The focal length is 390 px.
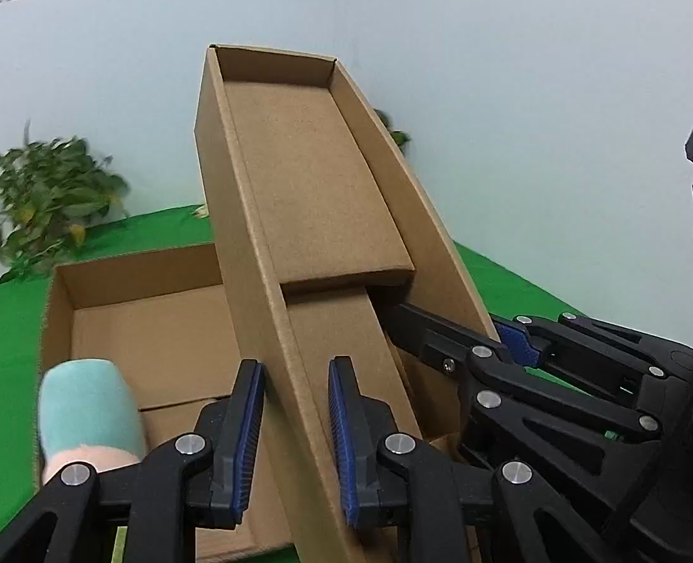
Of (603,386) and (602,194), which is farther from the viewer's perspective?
(602,194)

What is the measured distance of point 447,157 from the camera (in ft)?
3.421

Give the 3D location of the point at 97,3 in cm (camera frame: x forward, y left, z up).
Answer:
(76.8, 72.9, 85.5)

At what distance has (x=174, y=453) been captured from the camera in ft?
0.235

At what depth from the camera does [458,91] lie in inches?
36.68

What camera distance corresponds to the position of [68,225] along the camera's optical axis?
851 millimetres

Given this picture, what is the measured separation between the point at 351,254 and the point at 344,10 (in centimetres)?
139.0

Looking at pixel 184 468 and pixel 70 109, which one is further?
pixel 70 109

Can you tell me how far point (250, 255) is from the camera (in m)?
0.128

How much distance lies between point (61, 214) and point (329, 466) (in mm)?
1048

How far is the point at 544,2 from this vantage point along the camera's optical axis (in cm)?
60.2

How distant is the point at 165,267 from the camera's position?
47.3cm

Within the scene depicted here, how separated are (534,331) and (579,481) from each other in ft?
0.283

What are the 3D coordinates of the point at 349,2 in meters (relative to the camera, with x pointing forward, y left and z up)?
(1.156, -0.046, 1.013)

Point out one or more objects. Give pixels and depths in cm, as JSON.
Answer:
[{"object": "plush toy", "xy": [88, 414], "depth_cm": 25.5}, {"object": "large shallow cardboard tray", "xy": [148, 329], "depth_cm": 45.2}, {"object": "long narrow cardboard box", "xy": [311, 210], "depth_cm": 16.7}]

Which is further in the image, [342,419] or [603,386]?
[603,386]

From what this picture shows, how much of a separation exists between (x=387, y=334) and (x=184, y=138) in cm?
119.7

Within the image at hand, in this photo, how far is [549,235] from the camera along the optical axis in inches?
31.52
